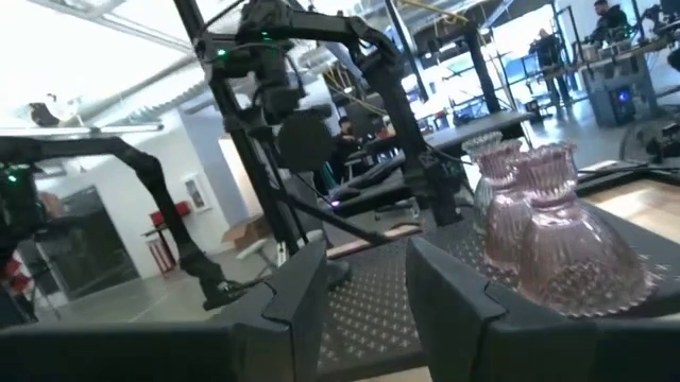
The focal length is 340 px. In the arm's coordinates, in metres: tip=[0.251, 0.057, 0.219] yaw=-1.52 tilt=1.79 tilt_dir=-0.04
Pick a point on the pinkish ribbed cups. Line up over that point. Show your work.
Pinkish ribbed cups: at (553, 229)
Going straight down, the gripper lands: below the picture
Gap right in the picture: about 0.105 m
Gap up in the picture: about 0.088 m
Picture right, in the arm's axes = (cos(yaw), sin(yaw)) = (cos(-1.52), sin(-1.52)) = (0.051, -0.999)
Picture up, in the arm's axes = (-sin(yaw), cos(yaw)) = (0.999, 0.051)
Move = gap right * picture right + gap up * picture up = 0.105 * (0.051, -0.999) + 0.088 * (0.999, 0.051) = (0.093, -0.100) m
Target = tip + move = (0.251, 0.057) + (0.093, -0.100) = (0.344, -0.043) m
Length of the move = sqrt(0.093^2 + (-0.100)^2) = 0.137 m
Lined up before moving (within 0.02 m)? 0.137 >= 0.02, so no
